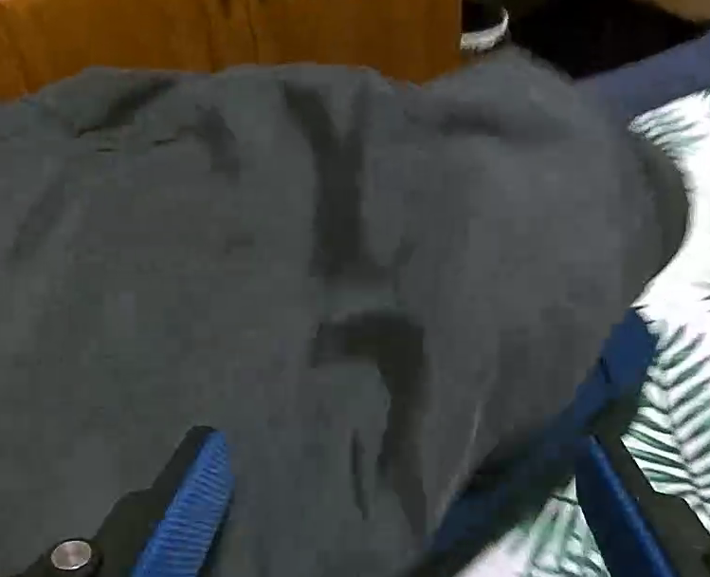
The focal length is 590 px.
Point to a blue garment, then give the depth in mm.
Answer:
[615,360], 196 mm

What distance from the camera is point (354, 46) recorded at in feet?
2.781

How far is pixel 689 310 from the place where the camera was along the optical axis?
295 mm

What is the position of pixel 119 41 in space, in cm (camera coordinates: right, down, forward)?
(-30.3, -30.9, 66.5)

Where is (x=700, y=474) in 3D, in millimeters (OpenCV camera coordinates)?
(157, 87, 231)

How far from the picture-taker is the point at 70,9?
60.4cm

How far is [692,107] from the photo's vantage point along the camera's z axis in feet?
1.477

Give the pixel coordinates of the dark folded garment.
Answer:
(104, 286)

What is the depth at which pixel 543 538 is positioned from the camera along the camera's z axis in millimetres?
215

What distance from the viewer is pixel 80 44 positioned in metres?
0.637

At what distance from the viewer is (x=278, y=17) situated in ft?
2.489

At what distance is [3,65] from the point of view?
594mm
